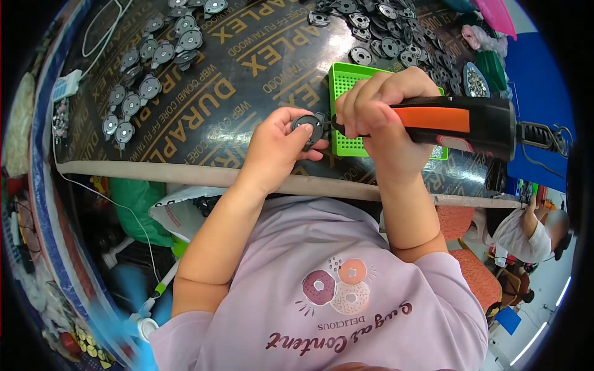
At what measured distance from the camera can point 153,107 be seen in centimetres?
25.8

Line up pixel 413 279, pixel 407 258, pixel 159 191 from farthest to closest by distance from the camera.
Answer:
pixel 159 191, pixel 407 258, pixel 413 279

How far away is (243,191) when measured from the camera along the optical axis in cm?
22.4

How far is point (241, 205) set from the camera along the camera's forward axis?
227mm

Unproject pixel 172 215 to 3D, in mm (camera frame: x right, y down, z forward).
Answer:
(-405, 91, 555)

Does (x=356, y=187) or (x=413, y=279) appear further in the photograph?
(x=356, y=187)

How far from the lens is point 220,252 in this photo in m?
0.242

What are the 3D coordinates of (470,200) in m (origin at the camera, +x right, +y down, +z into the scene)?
(0.486, 0.031, 0.341)

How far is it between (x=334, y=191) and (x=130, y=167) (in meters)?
0.384

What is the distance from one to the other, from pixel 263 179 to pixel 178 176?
16.8 cm

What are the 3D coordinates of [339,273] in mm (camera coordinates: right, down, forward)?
(62, 107, 218)

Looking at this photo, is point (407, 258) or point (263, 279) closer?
point (263, 279)

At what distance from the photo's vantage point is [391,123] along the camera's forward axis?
93 millimetres

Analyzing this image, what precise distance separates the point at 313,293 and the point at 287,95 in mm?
283

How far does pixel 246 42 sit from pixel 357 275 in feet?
1.284

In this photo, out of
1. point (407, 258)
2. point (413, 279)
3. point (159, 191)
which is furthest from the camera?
point (159, 191)

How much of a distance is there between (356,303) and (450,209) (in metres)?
0.868

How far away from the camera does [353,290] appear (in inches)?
7.69

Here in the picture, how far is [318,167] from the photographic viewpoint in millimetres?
304

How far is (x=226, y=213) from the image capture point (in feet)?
0.766

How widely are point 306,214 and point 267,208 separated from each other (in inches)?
3.79

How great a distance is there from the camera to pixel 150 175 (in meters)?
0.270
